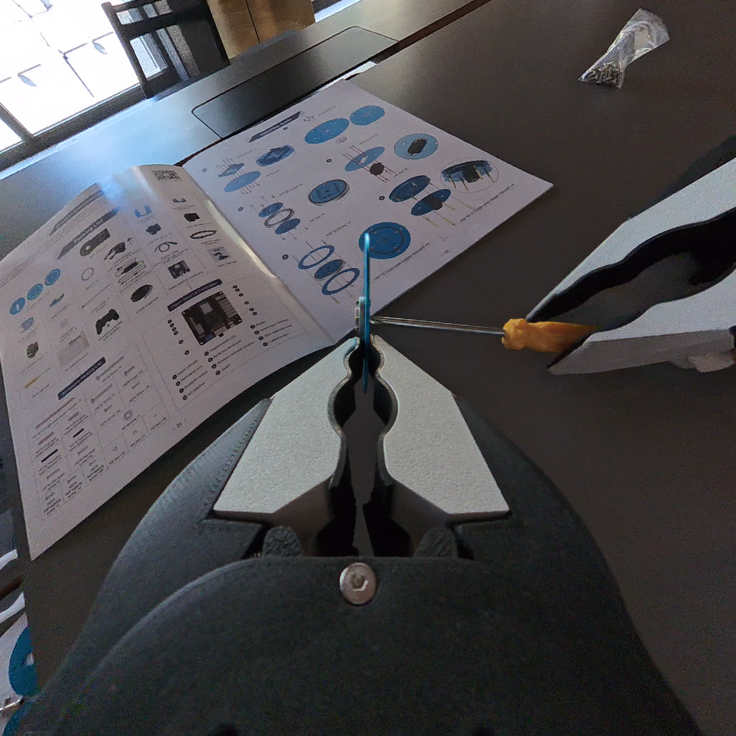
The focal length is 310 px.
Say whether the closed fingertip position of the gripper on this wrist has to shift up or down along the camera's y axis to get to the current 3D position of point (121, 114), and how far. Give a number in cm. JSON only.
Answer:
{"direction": "up", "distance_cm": 185.1}

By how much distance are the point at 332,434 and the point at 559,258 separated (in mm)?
211

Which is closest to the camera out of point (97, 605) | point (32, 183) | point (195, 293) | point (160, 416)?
point (97, 605)

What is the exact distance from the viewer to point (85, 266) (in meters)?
0.250

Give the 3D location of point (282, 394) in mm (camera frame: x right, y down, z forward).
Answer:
(-27, 8, 98)

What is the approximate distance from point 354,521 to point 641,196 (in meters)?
0.296

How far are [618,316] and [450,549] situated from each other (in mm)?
198

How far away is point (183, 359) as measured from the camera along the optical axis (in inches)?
7.71

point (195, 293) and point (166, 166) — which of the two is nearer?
point (195, 293)

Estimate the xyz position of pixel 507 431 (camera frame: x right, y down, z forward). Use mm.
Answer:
(75, 34, 165)

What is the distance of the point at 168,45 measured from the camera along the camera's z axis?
218.7 cm

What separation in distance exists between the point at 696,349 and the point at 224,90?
532 mm

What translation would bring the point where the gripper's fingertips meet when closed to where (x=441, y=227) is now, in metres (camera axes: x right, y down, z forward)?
(0.057, -0.093, 0.084)

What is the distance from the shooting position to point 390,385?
10.1 centimetres

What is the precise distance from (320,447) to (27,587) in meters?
0.208

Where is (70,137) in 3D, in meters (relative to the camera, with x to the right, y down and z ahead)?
(-2.231, -1.730, 2.317)

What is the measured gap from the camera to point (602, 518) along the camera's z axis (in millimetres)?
143

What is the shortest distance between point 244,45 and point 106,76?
3.577 ft

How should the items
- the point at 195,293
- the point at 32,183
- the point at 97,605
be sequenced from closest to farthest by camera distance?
1. the point at 97,605
2. the point at 195,293
3. the point at 32,183

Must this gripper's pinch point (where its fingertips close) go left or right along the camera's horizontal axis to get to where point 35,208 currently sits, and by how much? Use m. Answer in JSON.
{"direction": "left", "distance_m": 0.349}

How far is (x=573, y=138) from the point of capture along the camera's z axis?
262 millimetres

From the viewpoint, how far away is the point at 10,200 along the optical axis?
13.34 inches

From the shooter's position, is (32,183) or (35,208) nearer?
(35,208)

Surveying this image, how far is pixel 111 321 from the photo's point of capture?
0.725 feet

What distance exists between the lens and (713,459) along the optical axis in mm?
147

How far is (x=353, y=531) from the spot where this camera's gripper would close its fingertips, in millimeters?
96

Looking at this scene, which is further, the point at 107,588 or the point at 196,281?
the point at 196,281
